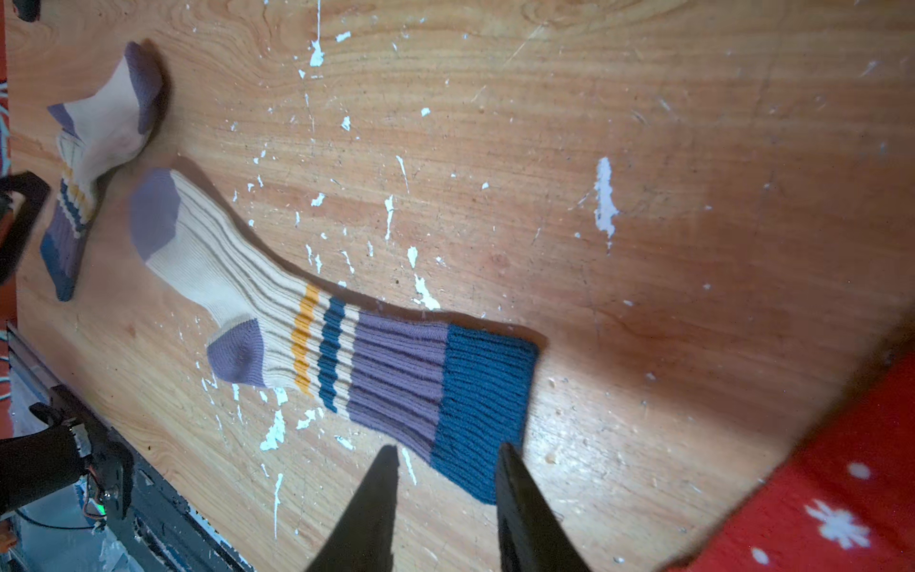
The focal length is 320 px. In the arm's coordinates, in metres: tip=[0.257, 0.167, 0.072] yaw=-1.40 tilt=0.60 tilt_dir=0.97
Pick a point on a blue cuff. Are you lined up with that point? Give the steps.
Blue cuff: pixel (481, 392)
Where the gripper would land if lowered straight down: (501, 397)
Gap right in the image: about -0.010 m
Gap up in the image: about -0.001 m
Image right, in the arm's axes = (cos(yaw), sin(yaw)) = (cos(-1.40), sin(-1.40)) = (0.170, -0.985)
Image up, in the arm's axes = (-sin(yaw), cos(yaw)) = (0.985, 0.170)
Move = gap right * image right + gap up * image up = -0.010 * (0.170, -0.985) + (-0.001) * (0.985, 0.170) = (-0.003, 0.010) m
Target = tip + move = (0.257, 0.167) + (-0.003, 0.010) = (0.254, 0.177) m
Length of the move = sqrt((-0.003)^2 + 0.010^2) = 0.010 m
Lined up (within 0.02 m)? 0.010 < 0.02, so yes
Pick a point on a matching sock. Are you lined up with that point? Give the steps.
Matching sock: pixel (98, 134)
Where the gripper would land if lowered straight down: (501, 397)
Gap right in the image: about -0.380 m
Gap up in the image: about 0.159 m
Image right, in the arm's axes = (cos(yaw), sin(yaw)) = (cos(-1.40), sin(-1.40)) = (0.170, -0.985)
Image up, in the arm's axes = (-sin(yaw), cos(yaw)) = (0.985, 0.170)
Move = gap right * image right + gap up * image up = -0.380 * (0.170, -0.985) + 0.159 * (0.985, 0.170) = (0.092, 0.401) m
Target = tip + move = (0.257, 0.167) + (0.092, 0.401) = (0.349, 0.568) m
Length of the move = sqrt(0.092^2 + 0.401^2) = 0.411 m
Lined up (within 0.02 m)? 0.411 >= 0.02, so no
